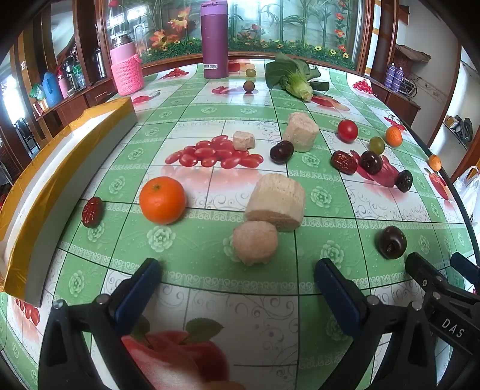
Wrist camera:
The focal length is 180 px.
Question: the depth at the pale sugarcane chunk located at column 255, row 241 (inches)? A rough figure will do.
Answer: It's about 4 in away.

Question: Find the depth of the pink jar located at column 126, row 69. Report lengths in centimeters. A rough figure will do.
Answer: Somewhere near 29 cm.

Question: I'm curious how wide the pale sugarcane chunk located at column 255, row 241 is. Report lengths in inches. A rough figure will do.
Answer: 1 in wide.

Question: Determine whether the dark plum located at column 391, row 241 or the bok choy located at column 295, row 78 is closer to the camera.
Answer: It looks like the dark plum is nearer.

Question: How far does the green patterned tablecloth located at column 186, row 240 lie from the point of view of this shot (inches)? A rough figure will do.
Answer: Somewhere near 5 in.

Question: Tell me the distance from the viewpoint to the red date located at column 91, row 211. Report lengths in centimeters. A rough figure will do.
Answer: It's about 12 cm away.

